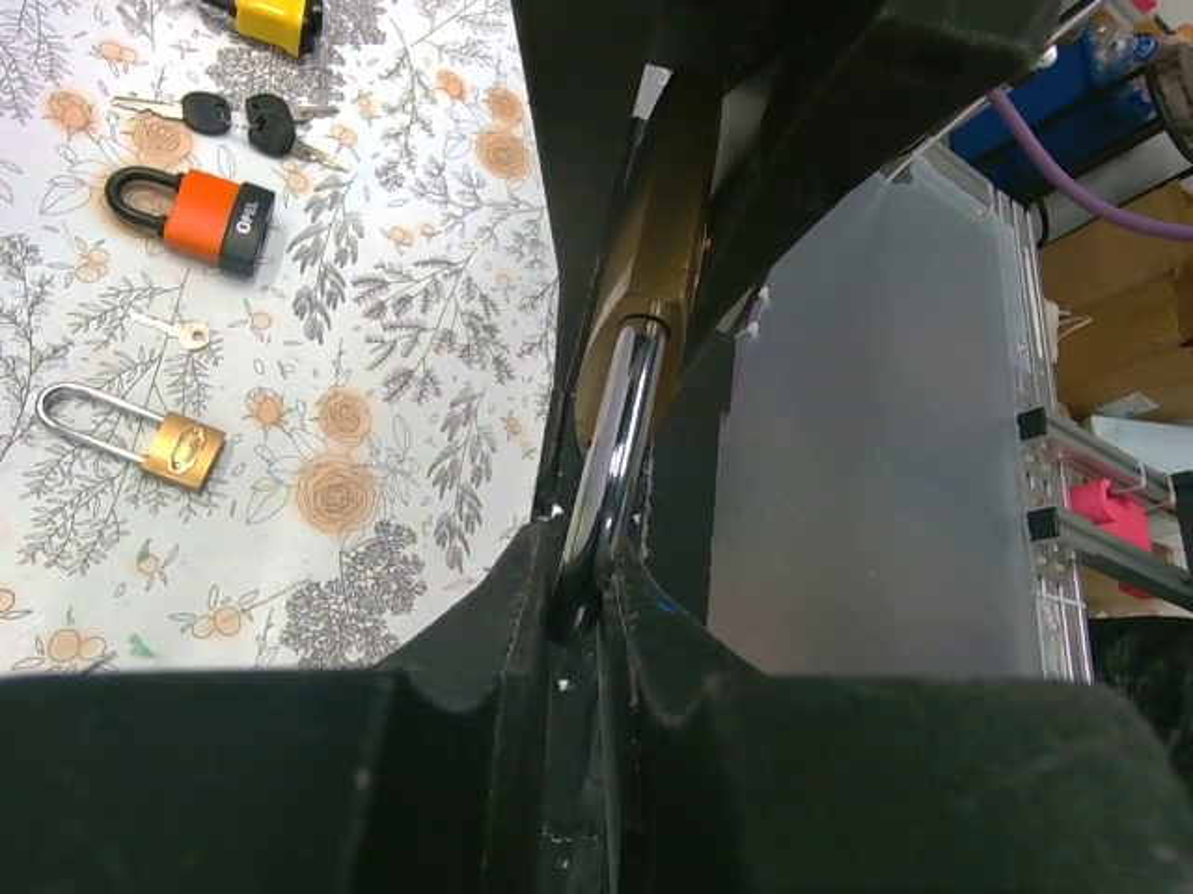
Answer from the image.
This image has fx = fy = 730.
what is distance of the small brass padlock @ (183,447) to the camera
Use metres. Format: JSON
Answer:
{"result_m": 0.33}
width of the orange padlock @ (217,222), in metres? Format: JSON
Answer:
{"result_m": 0.04}
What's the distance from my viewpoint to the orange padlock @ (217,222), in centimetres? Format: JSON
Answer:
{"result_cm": 35}
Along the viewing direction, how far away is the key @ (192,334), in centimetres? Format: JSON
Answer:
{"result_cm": 35}
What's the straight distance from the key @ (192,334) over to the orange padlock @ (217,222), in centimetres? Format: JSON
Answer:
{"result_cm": 6}
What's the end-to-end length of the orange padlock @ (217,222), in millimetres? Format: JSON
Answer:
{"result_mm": 76}
